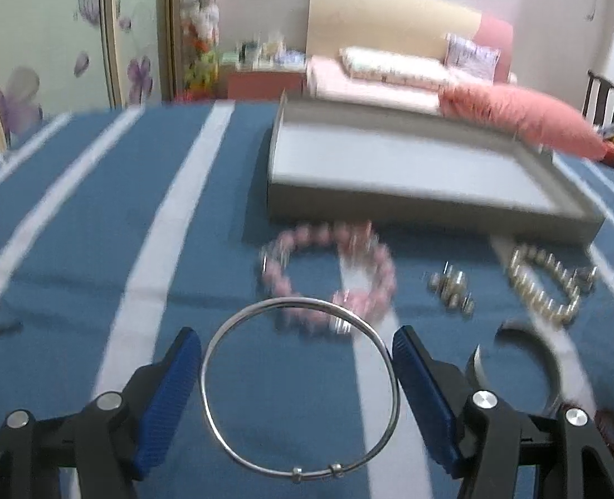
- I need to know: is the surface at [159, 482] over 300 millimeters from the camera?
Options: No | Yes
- No
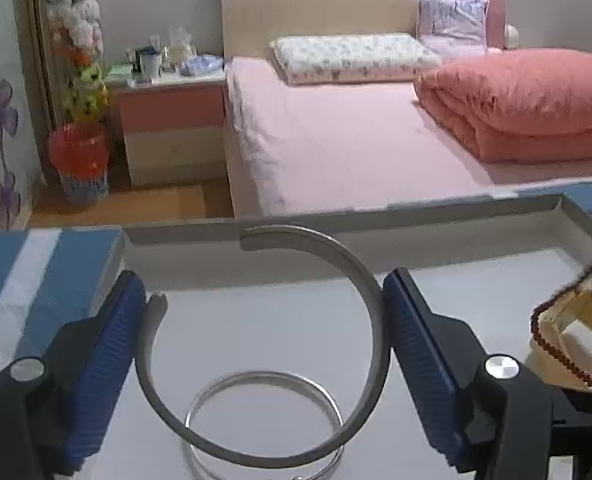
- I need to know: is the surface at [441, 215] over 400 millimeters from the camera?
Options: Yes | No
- No
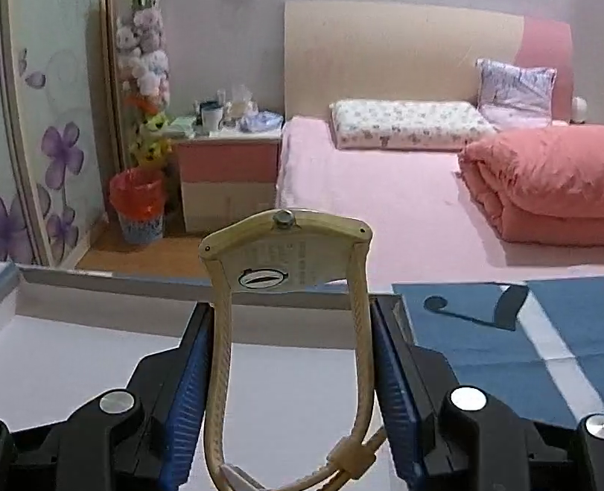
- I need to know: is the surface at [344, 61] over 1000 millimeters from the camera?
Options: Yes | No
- Yes
